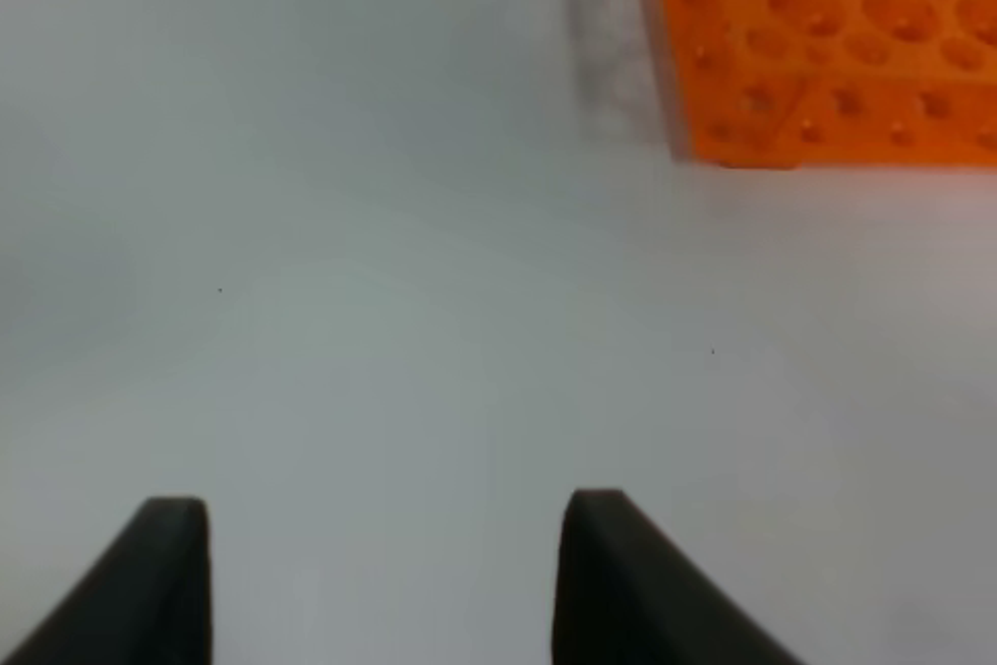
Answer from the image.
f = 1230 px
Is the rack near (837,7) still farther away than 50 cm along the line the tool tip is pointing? no
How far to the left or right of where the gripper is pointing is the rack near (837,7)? right: 18.4 cm
